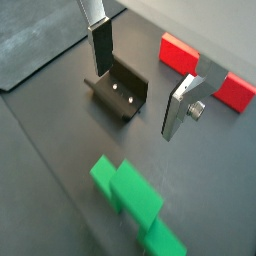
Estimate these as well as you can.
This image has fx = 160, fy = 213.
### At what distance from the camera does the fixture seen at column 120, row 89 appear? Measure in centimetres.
around 38.7 centimetres

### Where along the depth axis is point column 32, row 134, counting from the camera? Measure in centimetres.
around 33.8 centimetres

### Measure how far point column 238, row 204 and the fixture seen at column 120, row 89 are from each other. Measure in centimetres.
around 29.6 centimetres

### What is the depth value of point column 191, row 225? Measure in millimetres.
around 259 millimetres

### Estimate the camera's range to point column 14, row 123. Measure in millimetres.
around 332 millimetres

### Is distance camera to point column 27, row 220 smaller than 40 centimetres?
yes

